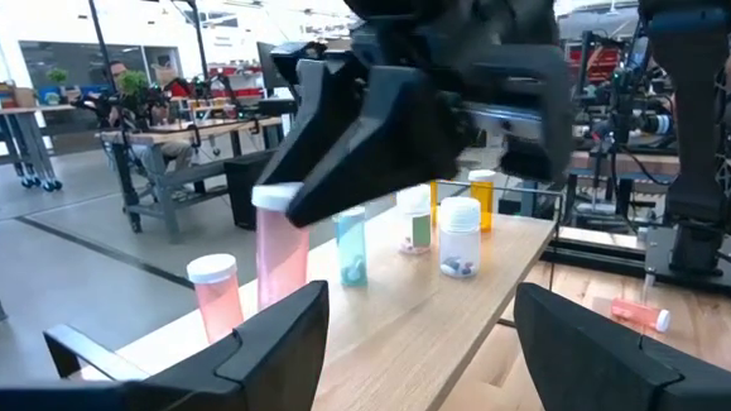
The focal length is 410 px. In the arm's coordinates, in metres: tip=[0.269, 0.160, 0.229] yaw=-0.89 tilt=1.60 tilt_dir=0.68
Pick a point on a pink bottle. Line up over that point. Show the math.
Pink bottle: at (211, 269)
Going straight down, the gripper lands: below the image
Error right in the image ≈ -0.117 m
Error up in the image ≈ 0.116 m
Image right, in the arm's axes = (cos(yaw), sin(yaw)) = (cos(-0.89), sin(-0.89)) = (0.629, -0.777)
Image up, in the arm's axes = (-sin(yaw), cos(yaw)) = (0.777, 0.629)
Move = error right × image right + error up × image up = -0.117 × (0.629, -0.777) + 0.116 × (0.777, 0.629) = (0.017, 0.164) m
Goal = tip + move = (0.269, 0.160) + (0.017, 0.164) = (0.286, 0.324) m
Distance to move = √(0.017² + 0.164²) = 0.165 m
Lined up before the move (within 0.02 m)? 0.165 ≥ 0.02, so no
